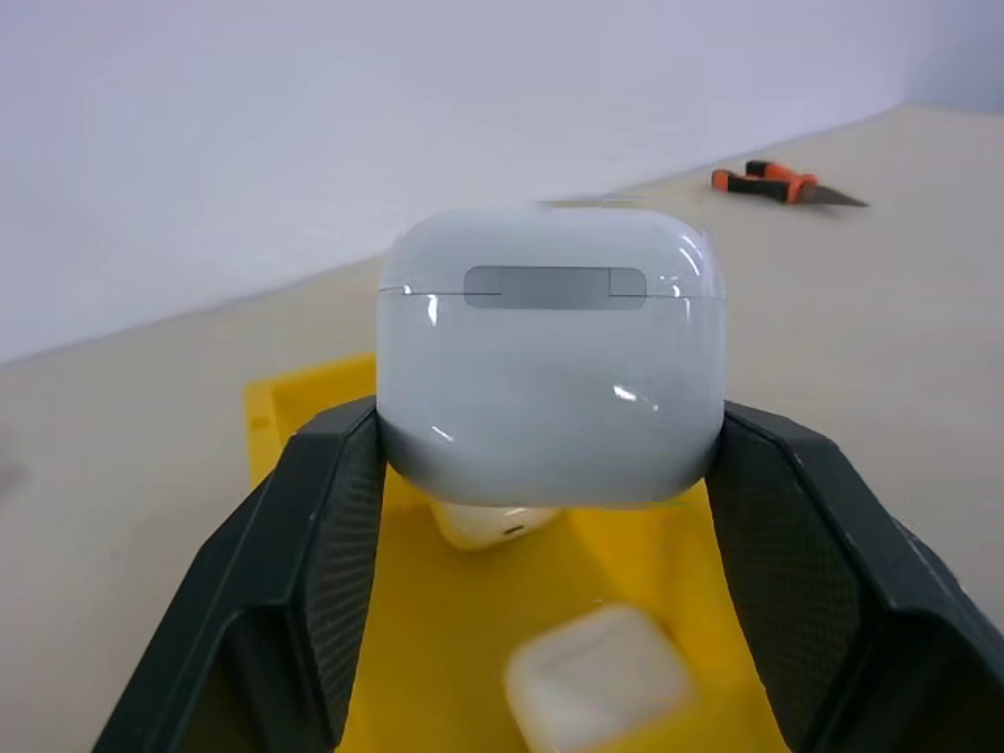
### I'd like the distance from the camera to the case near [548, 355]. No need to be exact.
Depth: 3 inches.

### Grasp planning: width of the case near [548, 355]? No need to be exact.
Somewhere near 2 inches.

